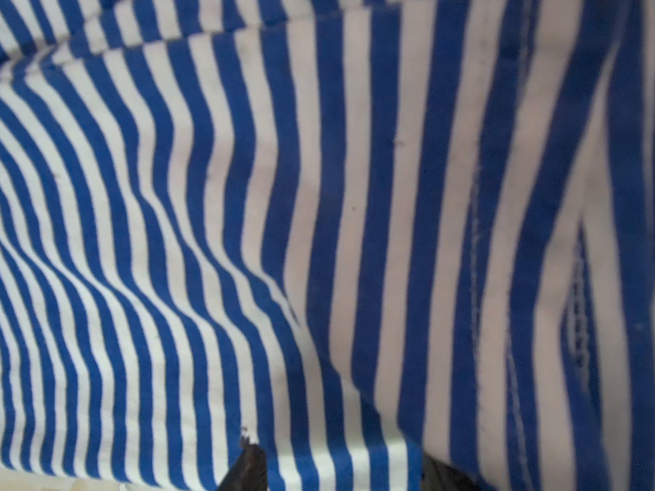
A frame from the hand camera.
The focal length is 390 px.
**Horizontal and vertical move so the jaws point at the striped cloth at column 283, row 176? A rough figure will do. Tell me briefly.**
Shift 2 cm left and 6 cm up.

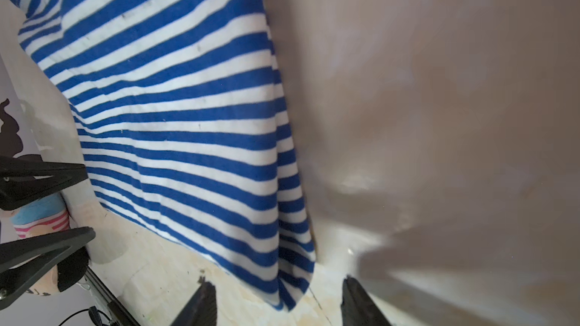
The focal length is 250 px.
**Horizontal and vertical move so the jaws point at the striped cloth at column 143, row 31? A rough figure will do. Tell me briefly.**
Shift 5 cm left and 8 cm up.

